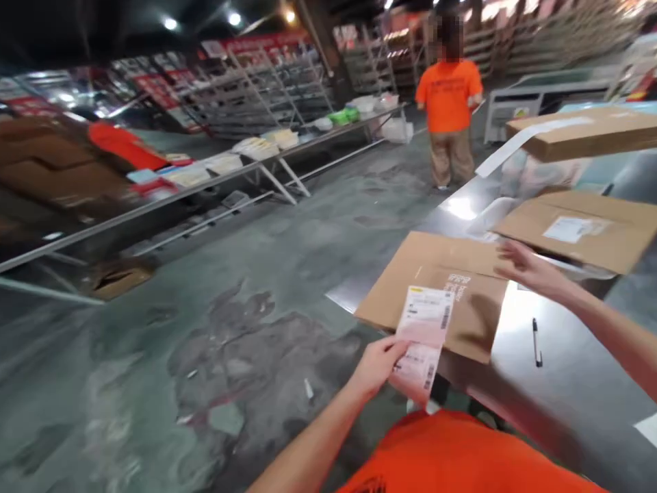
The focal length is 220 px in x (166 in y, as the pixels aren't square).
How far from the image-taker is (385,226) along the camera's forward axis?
1.959 m

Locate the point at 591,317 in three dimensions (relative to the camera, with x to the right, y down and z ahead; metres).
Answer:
(0.328, 0.121, 0.191)

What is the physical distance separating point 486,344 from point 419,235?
0.392 meters

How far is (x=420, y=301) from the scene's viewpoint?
333 millimetres

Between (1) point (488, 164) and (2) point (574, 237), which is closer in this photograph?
(2) point (574, 237)

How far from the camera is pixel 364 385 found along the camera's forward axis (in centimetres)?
31.3

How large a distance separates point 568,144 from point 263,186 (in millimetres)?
3780

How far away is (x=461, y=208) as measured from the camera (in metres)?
0.942

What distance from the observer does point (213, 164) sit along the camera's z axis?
2.341m

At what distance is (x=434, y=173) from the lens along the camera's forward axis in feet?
6.691

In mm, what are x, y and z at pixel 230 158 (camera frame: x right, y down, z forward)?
(-847, -1073, 2372)

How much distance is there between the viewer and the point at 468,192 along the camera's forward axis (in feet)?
3.251

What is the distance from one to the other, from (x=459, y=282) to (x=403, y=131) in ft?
12.490

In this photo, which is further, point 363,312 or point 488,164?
point 488,164

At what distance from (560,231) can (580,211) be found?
0.487ft

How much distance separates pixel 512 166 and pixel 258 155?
234.7 cm

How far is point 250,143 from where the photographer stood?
8.209 ft

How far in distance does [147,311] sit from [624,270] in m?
2.894

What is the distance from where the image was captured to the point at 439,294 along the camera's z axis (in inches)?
12.89

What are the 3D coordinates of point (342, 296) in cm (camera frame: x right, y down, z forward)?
(10.9, 48.8, 163.1)
